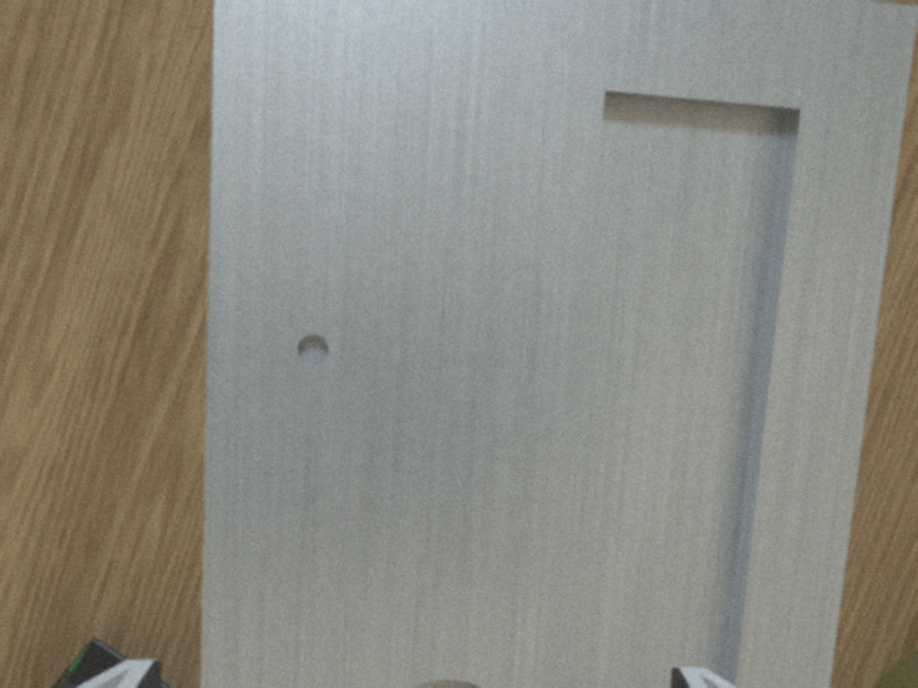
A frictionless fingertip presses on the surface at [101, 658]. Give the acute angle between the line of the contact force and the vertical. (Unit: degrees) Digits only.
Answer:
90
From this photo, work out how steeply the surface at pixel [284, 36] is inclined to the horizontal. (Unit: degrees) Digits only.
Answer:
0
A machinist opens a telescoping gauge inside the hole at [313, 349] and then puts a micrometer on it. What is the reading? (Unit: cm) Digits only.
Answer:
0.5
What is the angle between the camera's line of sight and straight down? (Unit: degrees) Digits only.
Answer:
12
